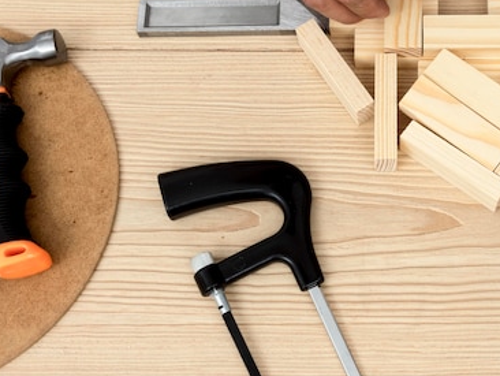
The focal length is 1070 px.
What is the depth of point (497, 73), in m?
0.715
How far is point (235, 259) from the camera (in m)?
0.664
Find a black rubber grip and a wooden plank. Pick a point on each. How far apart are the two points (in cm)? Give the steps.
Black rubber grip: pixel (250, 189), depth ≈ 67.5 cm
Wooden plank: pixel (385, 114), depth ≈ 69.0 cm
Offset in the image plane ≈ 9.8 cm
Depth offset = 69.0 - 67.5 = 1.5 cm
Straight-line distance = sqrt(offset in the image plane^2 + depth offset^2) = sqrt(9.8^2 + 1.5^2) = 9.9 cm
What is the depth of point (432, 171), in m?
0.699
